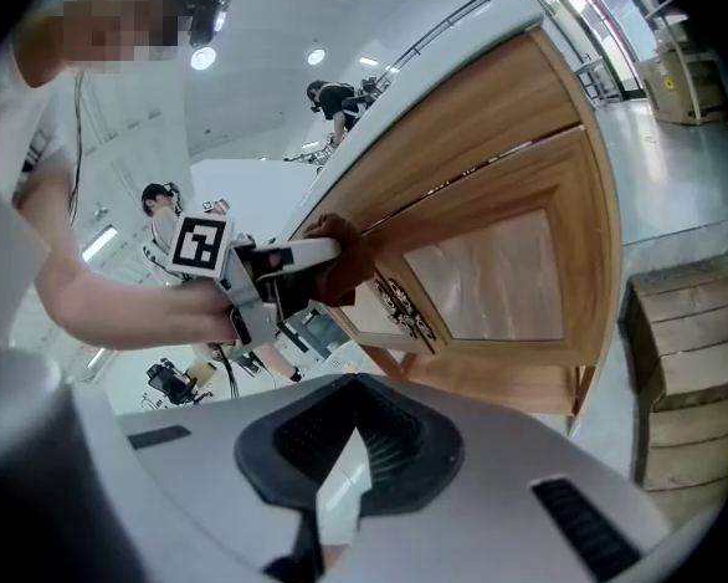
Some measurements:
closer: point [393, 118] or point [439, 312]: Point [393, 118].
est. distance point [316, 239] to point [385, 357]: 55.9 cm.
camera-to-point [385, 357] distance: 65.3 cm.
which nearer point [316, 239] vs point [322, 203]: Point [316, 239].
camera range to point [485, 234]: 15.7 cm.
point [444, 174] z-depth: 14.2 cm.
